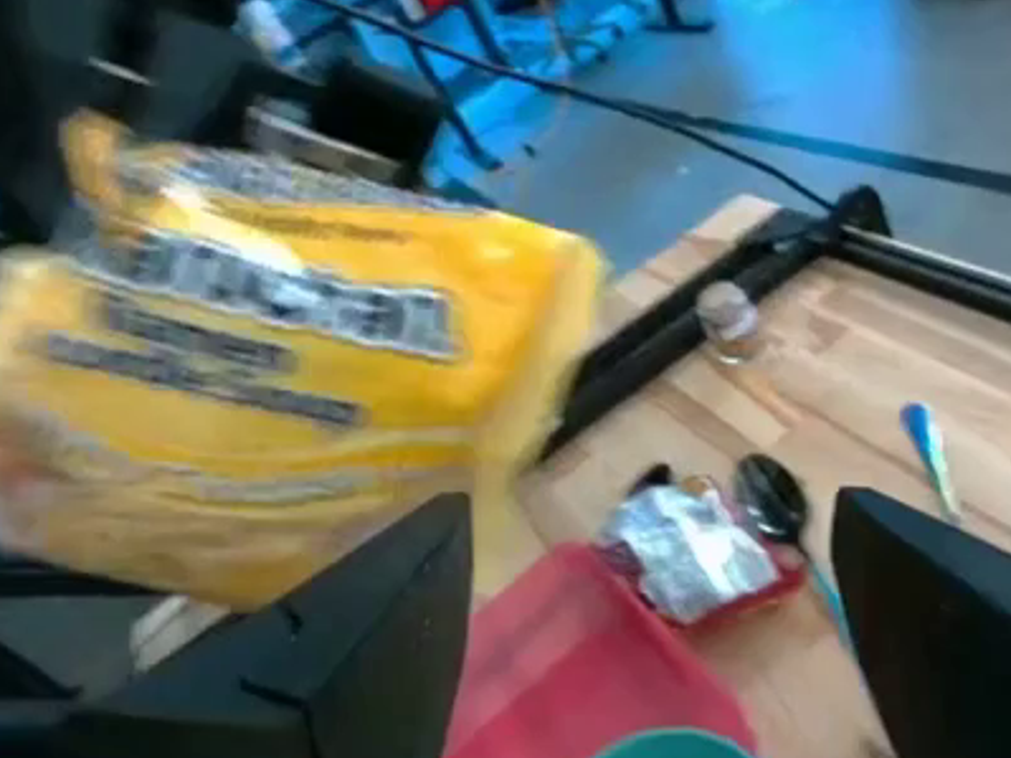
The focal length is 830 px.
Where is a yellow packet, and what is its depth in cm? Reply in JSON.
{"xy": [272, 361], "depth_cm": 17.5}
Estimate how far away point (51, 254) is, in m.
0.17
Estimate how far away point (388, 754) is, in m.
0.07
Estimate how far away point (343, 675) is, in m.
0.06
